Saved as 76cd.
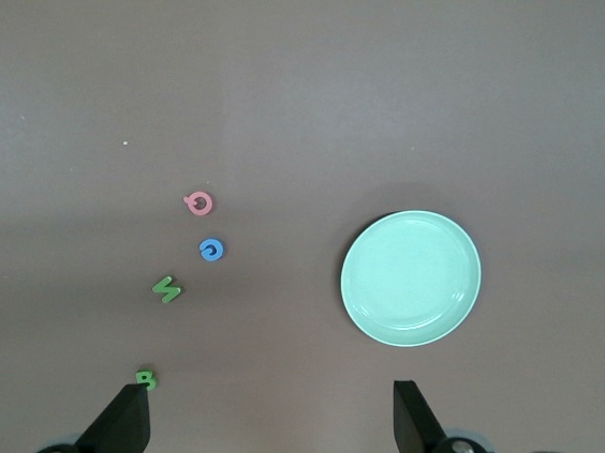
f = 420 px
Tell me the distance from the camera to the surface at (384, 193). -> 580 mm
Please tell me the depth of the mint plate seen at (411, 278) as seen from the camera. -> 599 mm
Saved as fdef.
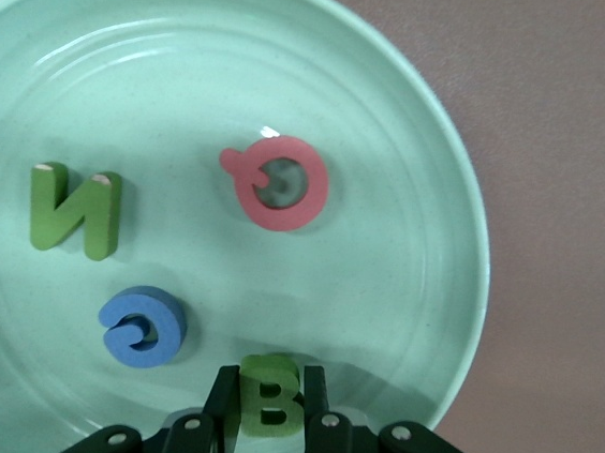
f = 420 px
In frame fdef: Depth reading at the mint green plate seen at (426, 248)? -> 145 mm
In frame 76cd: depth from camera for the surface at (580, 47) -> 559 mm
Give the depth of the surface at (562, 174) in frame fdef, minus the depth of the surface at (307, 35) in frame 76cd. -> -392 mm
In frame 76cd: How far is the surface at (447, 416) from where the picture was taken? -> 643 mm
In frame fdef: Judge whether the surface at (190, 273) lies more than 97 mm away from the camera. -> Yes
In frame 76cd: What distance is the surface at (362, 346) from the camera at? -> 616 mm
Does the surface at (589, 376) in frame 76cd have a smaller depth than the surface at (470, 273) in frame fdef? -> No
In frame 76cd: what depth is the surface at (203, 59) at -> 539 mm
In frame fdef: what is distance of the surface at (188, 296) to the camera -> 158 mm
